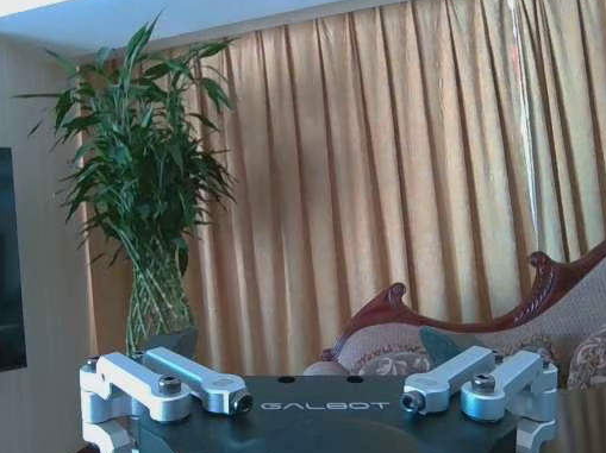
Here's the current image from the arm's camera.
Could you check if the point at (x=542, y=117) is closer to the camera than 1 m?
(A) No
(B) Yes
A
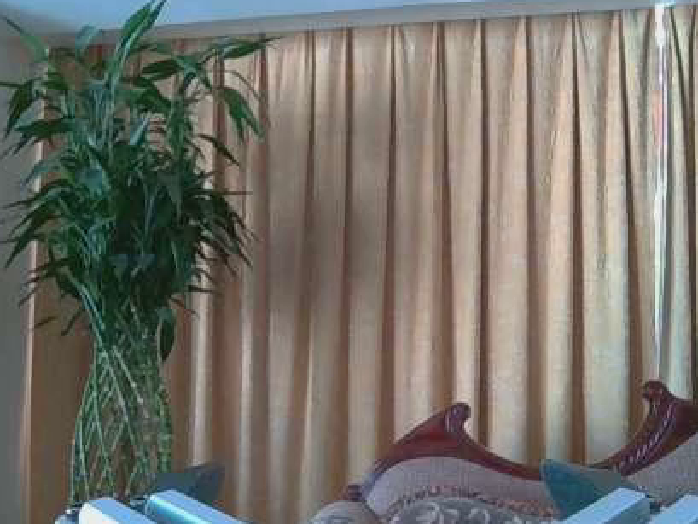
Could you check if the point at (x=425, y=521) is closer to the camera than 0.8 m?
(A) Yes
(B) No
B
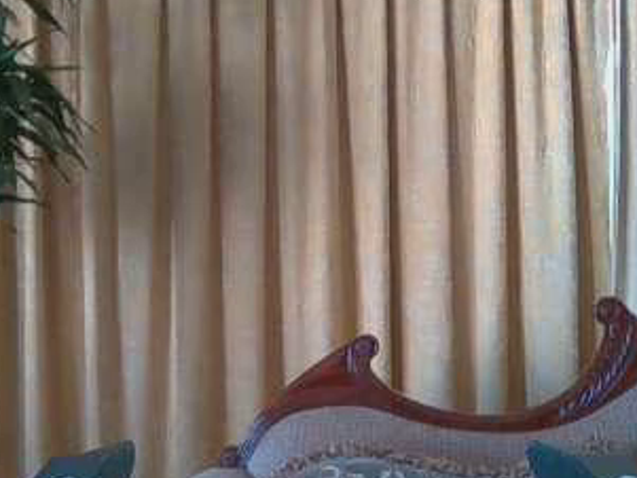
Could you check if the point at (x=629, y=32) is closer to the camera than 4 m?
(A) Yes
(B) No
A
